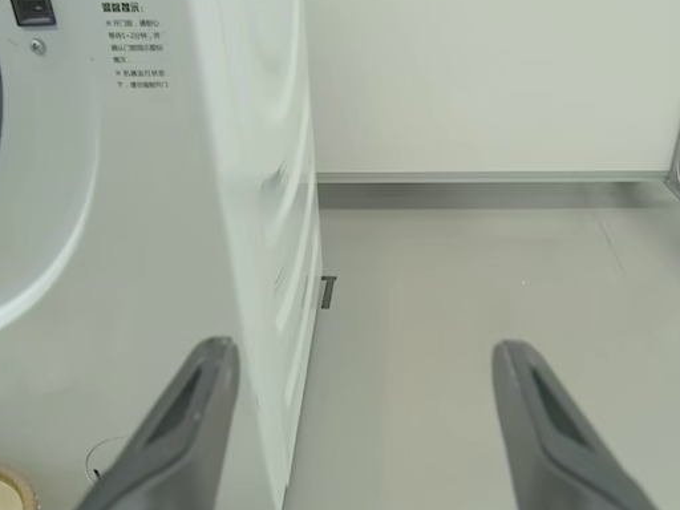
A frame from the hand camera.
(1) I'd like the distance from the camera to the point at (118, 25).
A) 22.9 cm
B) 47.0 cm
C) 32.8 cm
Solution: C
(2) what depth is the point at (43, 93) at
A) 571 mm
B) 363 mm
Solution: B
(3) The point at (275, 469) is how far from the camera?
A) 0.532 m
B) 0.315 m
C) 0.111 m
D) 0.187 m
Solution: A
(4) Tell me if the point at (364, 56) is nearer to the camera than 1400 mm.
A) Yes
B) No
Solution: A
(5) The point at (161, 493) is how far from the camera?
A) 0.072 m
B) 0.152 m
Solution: A
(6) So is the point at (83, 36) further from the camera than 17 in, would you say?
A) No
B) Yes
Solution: A
